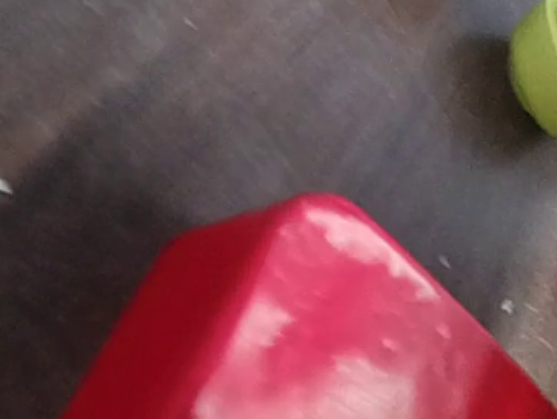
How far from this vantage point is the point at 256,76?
20.5 centimetres

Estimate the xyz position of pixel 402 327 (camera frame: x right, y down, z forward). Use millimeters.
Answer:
(33, 31, 132)

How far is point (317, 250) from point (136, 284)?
0.229 ft

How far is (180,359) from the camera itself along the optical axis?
0.104 meters

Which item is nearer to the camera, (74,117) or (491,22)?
(74,117)

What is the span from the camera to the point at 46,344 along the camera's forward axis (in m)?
0.142

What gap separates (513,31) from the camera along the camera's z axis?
36.1 centimetres

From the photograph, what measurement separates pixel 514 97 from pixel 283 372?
11.99 inches

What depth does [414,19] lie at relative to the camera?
11.03 inches

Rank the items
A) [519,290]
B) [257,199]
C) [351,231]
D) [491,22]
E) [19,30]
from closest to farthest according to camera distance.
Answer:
[351,231], [19,30], [257,199], [519,290], [491,22]

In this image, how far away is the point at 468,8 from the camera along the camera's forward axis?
32.3 centimetres

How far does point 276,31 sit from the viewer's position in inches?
8.48

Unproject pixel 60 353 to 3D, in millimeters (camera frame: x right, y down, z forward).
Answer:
(-65, 44, 144)

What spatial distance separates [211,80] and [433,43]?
15.8cm

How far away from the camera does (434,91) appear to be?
0.277 metres

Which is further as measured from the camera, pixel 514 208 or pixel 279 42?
pixel 514 208

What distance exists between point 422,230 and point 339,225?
135mm

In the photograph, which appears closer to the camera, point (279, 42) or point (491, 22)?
point (279, 42)

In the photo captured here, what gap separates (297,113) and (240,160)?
0.122 feet

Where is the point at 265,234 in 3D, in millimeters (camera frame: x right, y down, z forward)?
(-3, 6, 117)

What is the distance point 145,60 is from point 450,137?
17.6 centimetres

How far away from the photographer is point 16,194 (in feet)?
0.470

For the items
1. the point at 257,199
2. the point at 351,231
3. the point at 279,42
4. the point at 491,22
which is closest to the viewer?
the point at 351,231
